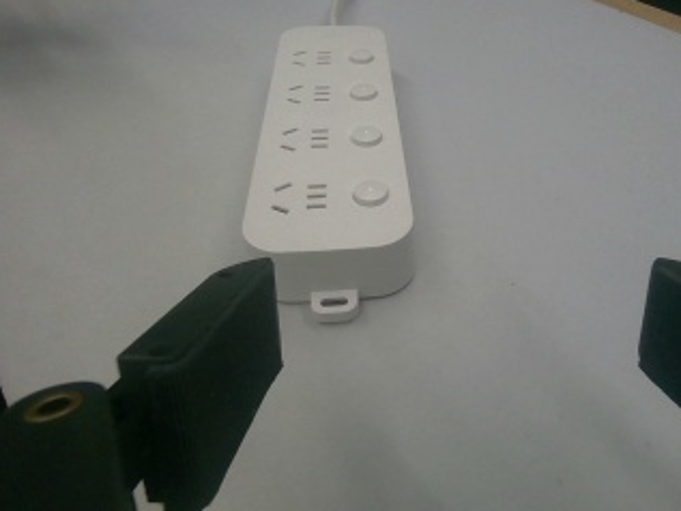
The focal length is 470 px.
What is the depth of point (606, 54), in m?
0.373
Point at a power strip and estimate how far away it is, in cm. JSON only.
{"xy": [329, 215], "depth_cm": 18.5}
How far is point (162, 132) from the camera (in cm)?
27.4
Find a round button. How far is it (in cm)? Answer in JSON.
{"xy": [372, 192], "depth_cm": 19.3}
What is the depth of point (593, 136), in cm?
29.2
